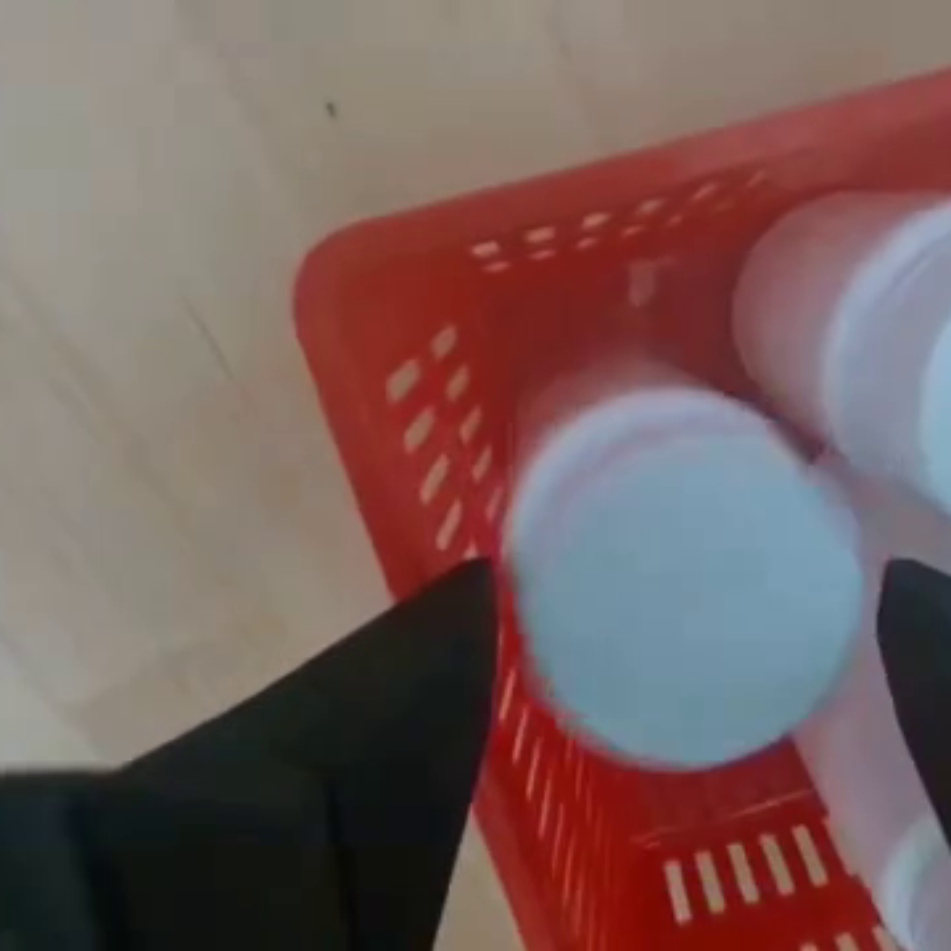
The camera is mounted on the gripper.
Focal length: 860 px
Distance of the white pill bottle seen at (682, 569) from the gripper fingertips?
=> About 17 mm from the white pill bottle seen at (682, 569).
